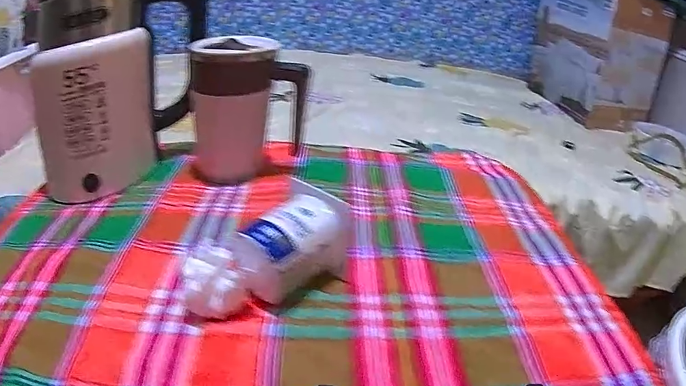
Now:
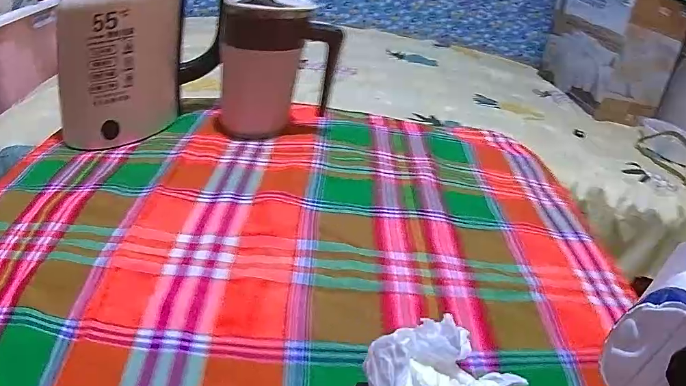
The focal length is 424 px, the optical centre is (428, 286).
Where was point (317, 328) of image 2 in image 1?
[288, 381]
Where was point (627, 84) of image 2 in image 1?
[616, 89]
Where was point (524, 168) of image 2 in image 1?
[506, 190]
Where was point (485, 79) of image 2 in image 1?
[472, 97]
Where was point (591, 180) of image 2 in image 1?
[581, 192]
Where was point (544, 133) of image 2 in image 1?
[532, 147]
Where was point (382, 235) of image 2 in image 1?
[355, 277]
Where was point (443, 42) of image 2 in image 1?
[429, 61]
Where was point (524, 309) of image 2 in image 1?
[501, 344]
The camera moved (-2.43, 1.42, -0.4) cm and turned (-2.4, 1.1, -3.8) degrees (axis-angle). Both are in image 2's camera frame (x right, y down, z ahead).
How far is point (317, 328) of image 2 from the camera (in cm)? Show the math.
Same point in image 1: (288, 381)
Lens distortion: too large to triangulate
Estimated depth ≈ 22.2 cm
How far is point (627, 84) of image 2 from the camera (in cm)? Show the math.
Same point in image 1: (616, 89)
Lens distortion: too large to triangulate
Estimated depth ≈ 116.9 cm
